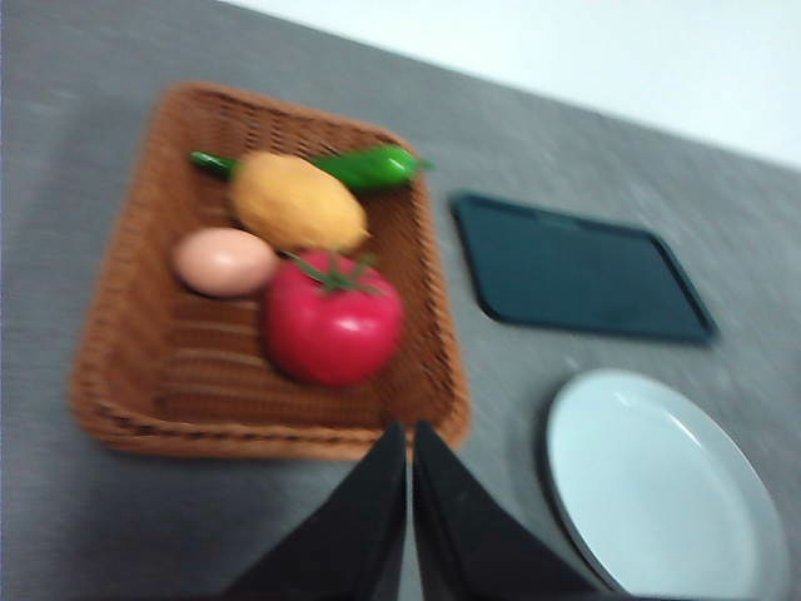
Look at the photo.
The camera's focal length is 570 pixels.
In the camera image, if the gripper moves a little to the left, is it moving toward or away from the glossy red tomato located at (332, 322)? toward
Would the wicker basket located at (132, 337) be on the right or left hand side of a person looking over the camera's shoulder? left
